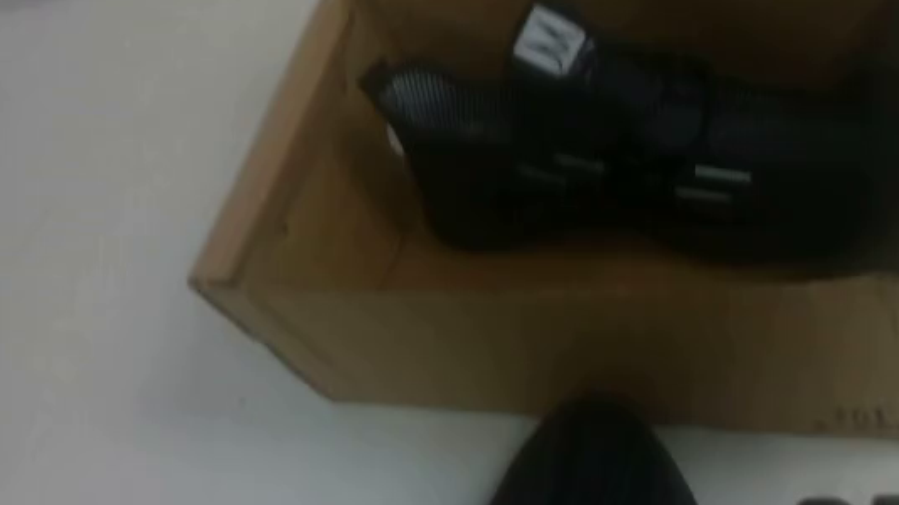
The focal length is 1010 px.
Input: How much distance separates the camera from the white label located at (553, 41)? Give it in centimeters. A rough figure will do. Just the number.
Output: 47
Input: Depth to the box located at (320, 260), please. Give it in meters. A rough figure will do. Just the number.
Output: 0.54
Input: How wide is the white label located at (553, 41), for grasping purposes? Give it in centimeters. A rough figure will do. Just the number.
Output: 3
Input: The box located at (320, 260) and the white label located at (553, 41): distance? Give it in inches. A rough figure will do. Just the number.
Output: 7
